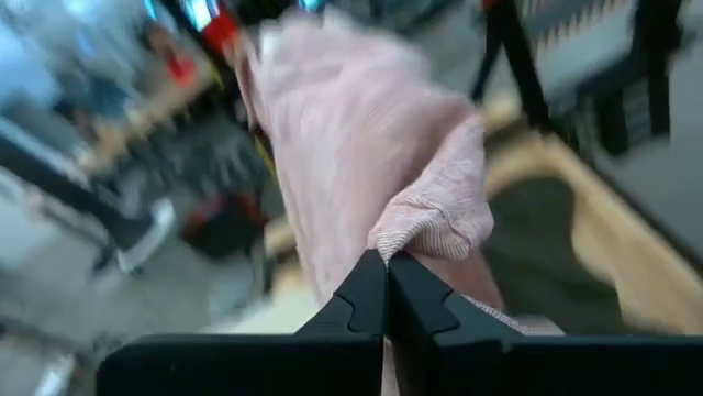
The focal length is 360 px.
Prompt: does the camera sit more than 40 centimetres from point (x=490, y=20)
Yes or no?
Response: Yes

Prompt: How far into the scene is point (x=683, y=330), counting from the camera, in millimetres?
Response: 418 millimetres

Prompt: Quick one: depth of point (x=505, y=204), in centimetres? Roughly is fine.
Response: 67 centimetres

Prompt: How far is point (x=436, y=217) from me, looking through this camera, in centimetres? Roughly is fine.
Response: 11 centimetres

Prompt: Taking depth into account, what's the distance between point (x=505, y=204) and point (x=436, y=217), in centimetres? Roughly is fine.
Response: 61 centimetres

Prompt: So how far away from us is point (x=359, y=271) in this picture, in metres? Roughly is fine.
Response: 0.09 metres

